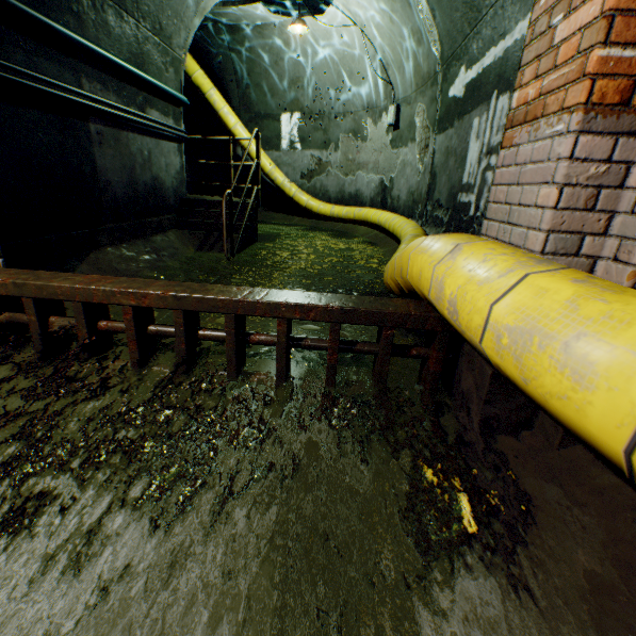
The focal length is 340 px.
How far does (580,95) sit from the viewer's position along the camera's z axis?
4.29ft

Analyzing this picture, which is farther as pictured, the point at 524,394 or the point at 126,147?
the point at 126,147

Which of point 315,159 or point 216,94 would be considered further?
point 315,159

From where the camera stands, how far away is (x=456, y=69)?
193 inches

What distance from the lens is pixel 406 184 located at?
7.65 m

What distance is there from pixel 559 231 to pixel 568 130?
389 millimetres

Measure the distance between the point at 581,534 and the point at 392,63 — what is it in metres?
8.70

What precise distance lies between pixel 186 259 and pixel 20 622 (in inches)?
181

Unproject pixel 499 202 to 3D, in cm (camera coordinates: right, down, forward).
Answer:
(100, -63, 190)

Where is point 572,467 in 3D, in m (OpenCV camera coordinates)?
(1.07, 0.63, 1.44)

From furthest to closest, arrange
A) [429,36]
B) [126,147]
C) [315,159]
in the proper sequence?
[315,159]
[429,36]
[126,147]

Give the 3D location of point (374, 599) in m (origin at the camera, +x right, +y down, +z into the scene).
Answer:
(0.18, 0.90, 1.08)

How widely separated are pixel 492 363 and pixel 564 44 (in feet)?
4.51

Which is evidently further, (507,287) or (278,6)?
(278,6)

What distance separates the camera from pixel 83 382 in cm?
218

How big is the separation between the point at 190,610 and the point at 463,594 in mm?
903

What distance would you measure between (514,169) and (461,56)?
412 centimetres

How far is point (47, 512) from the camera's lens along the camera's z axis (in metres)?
1.42

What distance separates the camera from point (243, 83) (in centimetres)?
967

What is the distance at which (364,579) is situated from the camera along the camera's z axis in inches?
44.9

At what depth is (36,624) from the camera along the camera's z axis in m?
1.07

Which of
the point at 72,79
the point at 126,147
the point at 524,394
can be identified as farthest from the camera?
the point at 126,147

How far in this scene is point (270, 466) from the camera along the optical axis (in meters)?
1.74
